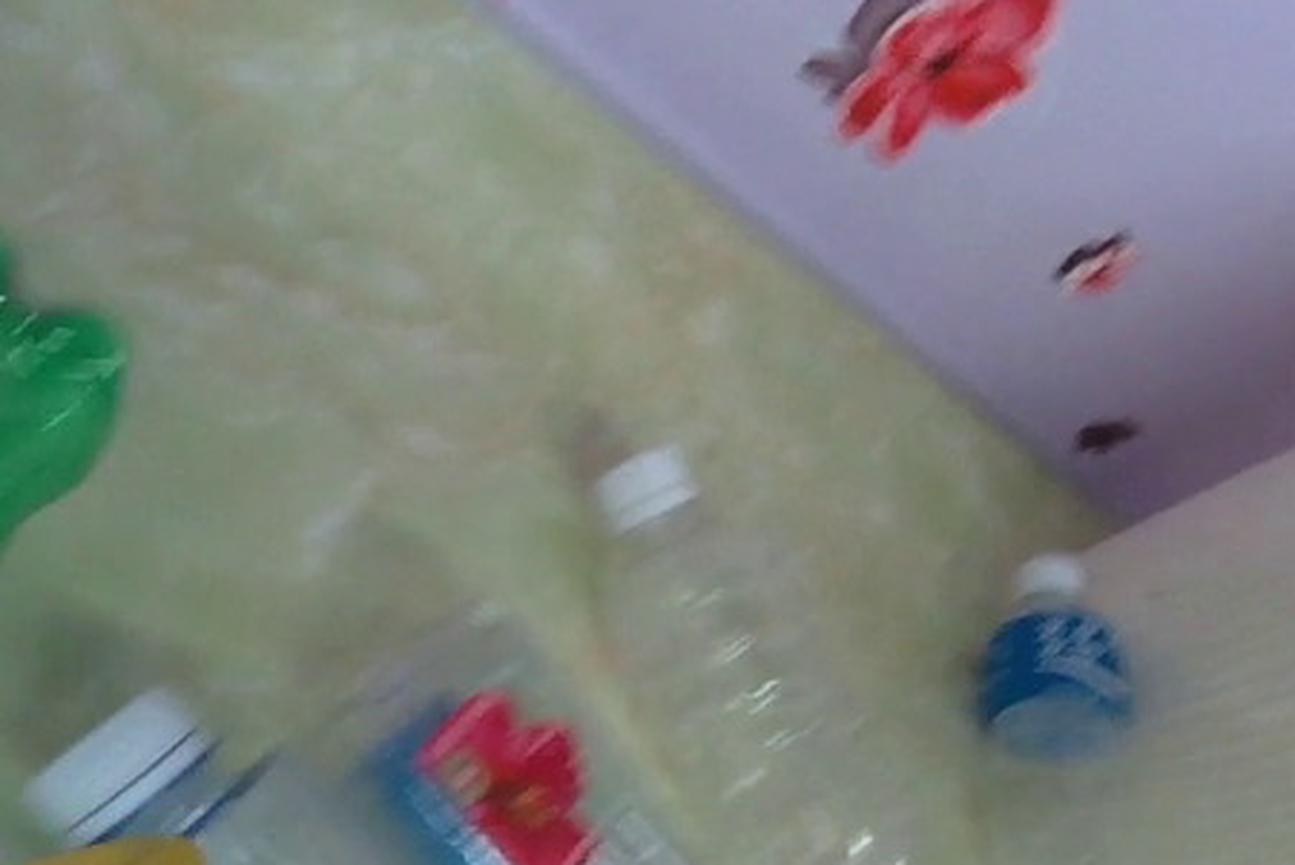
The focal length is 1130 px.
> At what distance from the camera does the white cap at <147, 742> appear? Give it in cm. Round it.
Looks like 23 centimetres.
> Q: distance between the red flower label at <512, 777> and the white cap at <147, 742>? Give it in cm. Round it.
approx 9 centimetres
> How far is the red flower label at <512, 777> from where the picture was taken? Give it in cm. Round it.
Around 28 centimetres.
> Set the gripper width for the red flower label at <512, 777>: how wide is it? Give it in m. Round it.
Looks like 0.03 metres.
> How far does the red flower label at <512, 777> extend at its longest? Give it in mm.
Roughly 50 millimetres at its longest.
